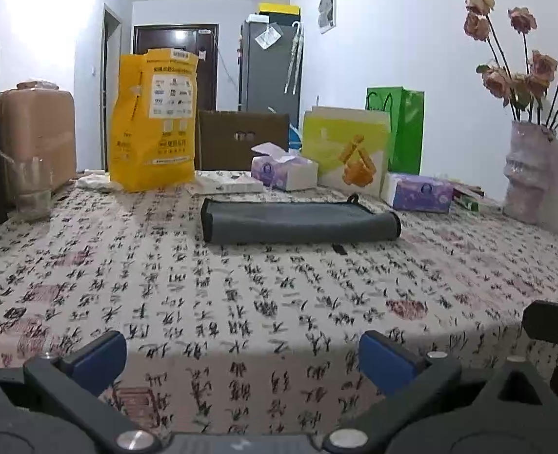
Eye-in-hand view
For this image, determine the depth of the surface at 520,324. I need it in millimeters.
Answer: 331 mm.
Range to the surface at 192,193 (millimeters)?
Answer: 741 mm.
which one is more distant the surface at 277,188 or the surface at 209,340
Answer: The surface at 277,188.
